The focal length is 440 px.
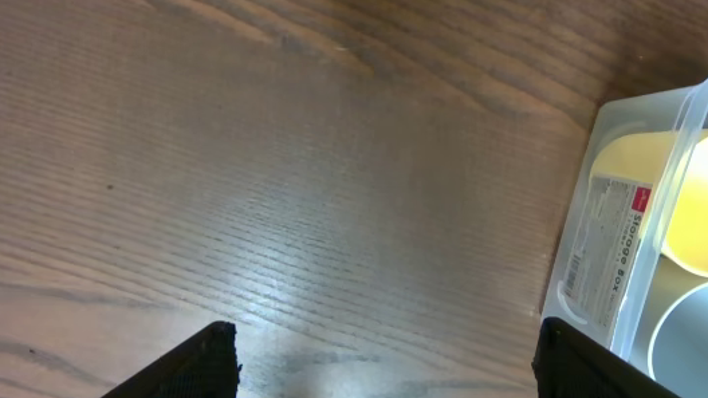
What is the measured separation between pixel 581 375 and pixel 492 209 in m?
0.225

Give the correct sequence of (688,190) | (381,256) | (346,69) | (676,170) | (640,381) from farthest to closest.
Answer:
1. (381,256)
2. (346,69)
3. (688,190)
4. (676,170)
5. (640,381)

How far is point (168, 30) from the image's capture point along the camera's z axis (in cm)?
26.3

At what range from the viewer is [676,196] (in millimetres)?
188

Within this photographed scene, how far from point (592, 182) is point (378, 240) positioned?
0.141 m

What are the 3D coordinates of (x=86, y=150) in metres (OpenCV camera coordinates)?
(-0.164, -0.030, 0.274)

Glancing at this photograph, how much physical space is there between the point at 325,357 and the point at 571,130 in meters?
0.228

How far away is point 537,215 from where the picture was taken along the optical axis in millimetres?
292

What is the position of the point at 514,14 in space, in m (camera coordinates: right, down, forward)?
(0.101, -0.117, 0.267)

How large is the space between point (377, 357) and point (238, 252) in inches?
4.74

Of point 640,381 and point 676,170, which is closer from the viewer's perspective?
point 640,381

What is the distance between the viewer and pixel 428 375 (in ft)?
1.021

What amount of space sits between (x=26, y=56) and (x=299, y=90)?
161 millimetres

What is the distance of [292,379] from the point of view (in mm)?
308

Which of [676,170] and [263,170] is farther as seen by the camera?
[263,170]

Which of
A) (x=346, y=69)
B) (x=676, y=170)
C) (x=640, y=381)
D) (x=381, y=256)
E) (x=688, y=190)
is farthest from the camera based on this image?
(x=381, y=256)

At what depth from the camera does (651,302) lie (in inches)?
8.62

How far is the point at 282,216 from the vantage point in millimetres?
286

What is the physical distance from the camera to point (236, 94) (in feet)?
0.889

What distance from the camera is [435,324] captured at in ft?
0.997

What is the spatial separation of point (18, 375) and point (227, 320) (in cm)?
14.1

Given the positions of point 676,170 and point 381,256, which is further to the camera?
point 381,256

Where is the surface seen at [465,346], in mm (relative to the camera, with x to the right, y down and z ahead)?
(80, 105, 308)
